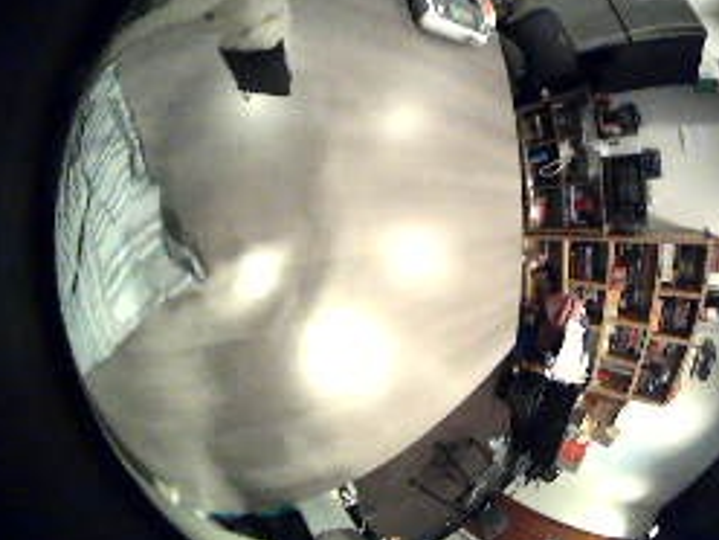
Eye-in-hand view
Question: how about point (482,105), is it farther than 54 centimeters from the camera
[A] No [B] Yes
Answer: A

Question: What distance is point (450,47) from the camera at?
[A] 13.9 centimeters [B] 24.8 centimeters
Answer: B

Question: Quick check: how far is point (450,47) from point (384,233)?
[A] 171.6 centimeters [B] 79.9 centimeters [C] 17.3 centimeters [D] 37.2 centimeters
Answer: D

Question: how far away is point (563,227) from the camera in this shot
[A] 44.3 centimeters [B] 72.0 centimeters [C] 117.1 centimeters
Answer: C

Question: What's the z-distance of point (331,175) from the camera?
[A] 12.9 centimeters [B] 24.0 centimeters [C] 3.8 centimeters [D] 7.0 centimeters
Answer: B

Question: Work out how far point (384,233) is from the camera's viewpoint.
[A] 44.2 centimeters [B] 71.8 centimeters [C] 27.2 centimeters
Answer: C

Question: Give me the range from the camera to point (375,300).
[A] 46.4 centimeters [B] 28.1 centimeters [C] 76.6 centimeters
Answer: B

Question: For this image, determine the depth of point (337,56).
[A] 20.7 centimeters [B] 2.4 centimeters [C] 4.9 centimeters [D] 10.1 centimeters
Answer: A

